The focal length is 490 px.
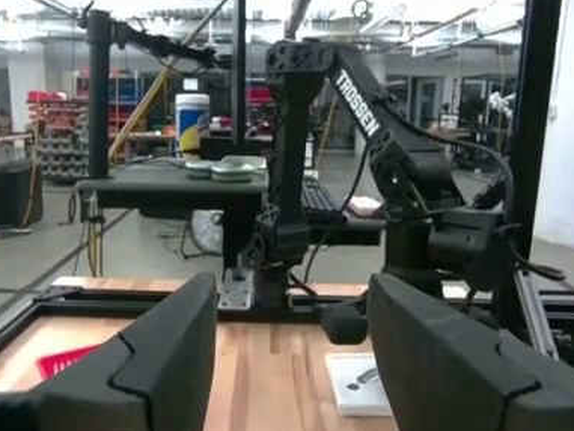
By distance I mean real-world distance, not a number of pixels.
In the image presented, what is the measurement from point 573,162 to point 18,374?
3.77m

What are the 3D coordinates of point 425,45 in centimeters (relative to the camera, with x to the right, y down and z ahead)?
(129.7, -160.6, 467.1)

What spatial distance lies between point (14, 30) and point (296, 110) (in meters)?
4.80

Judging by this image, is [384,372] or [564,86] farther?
[564,86]

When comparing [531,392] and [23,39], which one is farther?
[23,39]

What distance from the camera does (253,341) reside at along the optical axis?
0.74m

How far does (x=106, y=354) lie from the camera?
66 mm

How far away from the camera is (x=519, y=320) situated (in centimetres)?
79.6

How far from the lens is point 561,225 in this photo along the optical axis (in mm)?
3675

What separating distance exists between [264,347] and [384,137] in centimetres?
36.9

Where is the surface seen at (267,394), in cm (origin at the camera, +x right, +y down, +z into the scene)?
(-2.6, 22.3, 61.6)

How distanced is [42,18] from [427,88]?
3677 millimetres

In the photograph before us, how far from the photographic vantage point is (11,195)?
3.64 metres

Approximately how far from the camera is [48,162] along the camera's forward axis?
13.259 ft

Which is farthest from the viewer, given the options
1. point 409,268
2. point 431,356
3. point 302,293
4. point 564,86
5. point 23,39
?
point 23,39

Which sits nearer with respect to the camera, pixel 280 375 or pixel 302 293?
pixel 280 375

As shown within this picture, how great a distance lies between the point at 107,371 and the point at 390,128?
1.574ft

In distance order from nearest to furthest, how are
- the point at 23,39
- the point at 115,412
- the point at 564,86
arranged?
the point at 115,412 → the point at 564,86 → the point at 23,39

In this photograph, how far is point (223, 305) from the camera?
833 millimetres

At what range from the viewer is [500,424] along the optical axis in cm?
6.3

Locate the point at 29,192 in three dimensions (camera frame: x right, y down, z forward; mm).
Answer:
(-2045, -185, 3706)

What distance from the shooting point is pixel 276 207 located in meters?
0.71

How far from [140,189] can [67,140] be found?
321.3 centimetres
